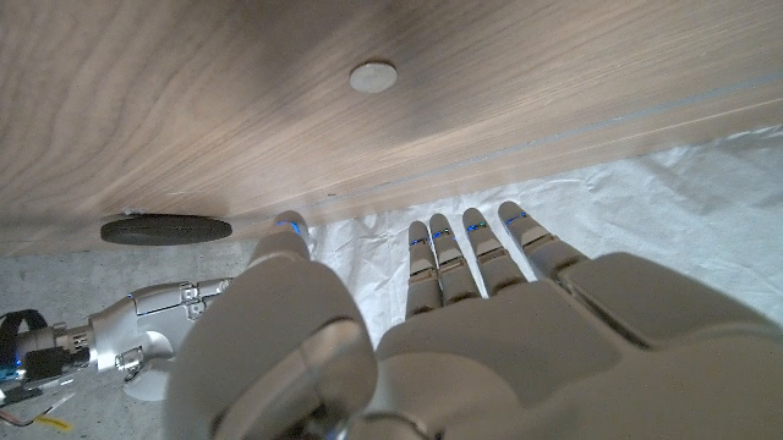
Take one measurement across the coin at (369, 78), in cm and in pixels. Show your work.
Actual size ≈ 2.4 cm
Opposite edges: (350, 78), (395, 78)
Size in pixels = 395 − 350 = 45 px
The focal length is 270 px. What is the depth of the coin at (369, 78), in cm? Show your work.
Distance from the camera = focal length × actual size / size in pixels = 270 × 2.4 / 45 = 14.4 cm
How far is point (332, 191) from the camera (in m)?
0.387
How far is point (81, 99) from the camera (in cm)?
12.5
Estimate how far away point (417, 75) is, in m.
0.145
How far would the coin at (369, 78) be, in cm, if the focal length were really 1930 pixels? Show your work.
Distance from the camera = focal length × actual size / size in pixels = 1930 × 2.4 / 45 = 102.9 cm
